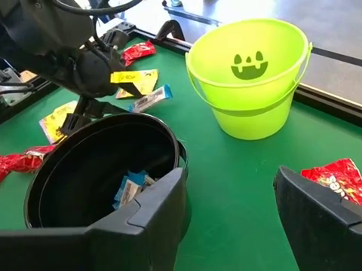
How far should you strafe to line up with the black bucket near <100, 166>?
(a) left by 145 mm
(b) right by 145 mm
a
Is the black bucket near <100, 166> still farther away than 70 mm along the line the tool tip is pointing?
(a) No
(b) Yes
b
